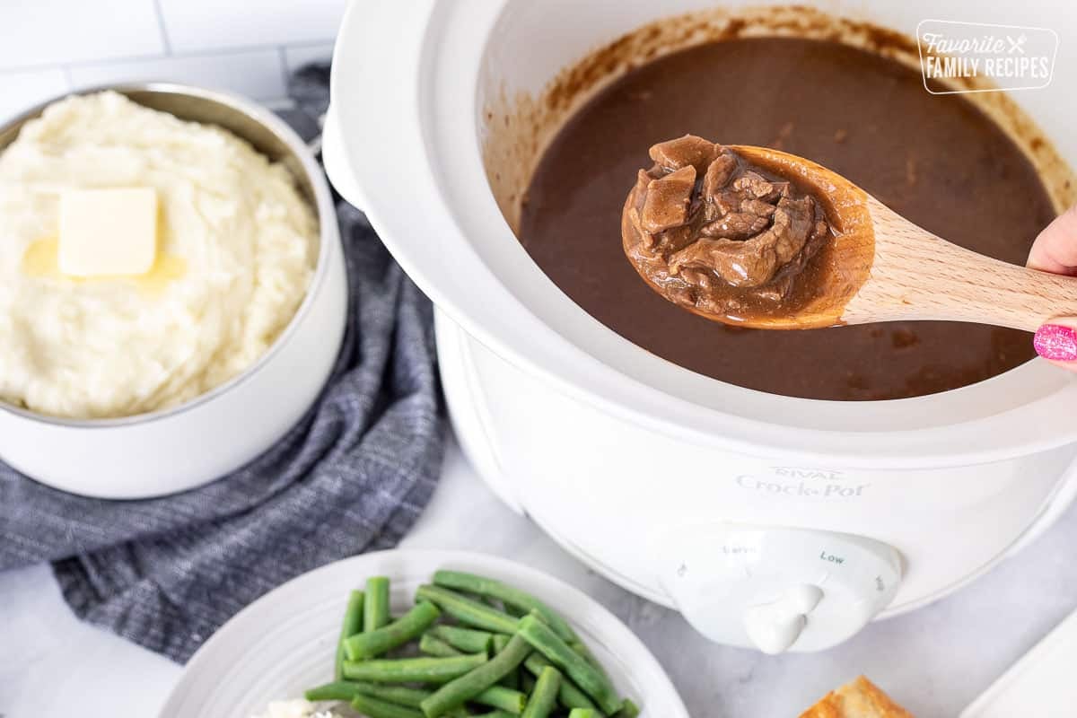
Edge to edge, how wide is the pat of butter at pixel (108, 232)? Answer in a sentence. The pat of butter at pixel (108, 232) is roughly 3.3 cm across.
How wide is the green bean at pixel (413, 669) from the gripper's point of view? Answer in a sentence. Side to side, the width of the green bean at pixel (413, 669) is about 0.8 cm.
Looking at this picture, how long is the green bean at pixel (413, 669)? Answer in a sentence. In real life, the green bean at pixel (413, 669) is about 4.5 cm long.
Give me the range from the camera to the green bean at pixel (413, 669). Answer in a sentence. The camera's distance to the green bean at pixel (413, 669) comes out to 54.6 cm.
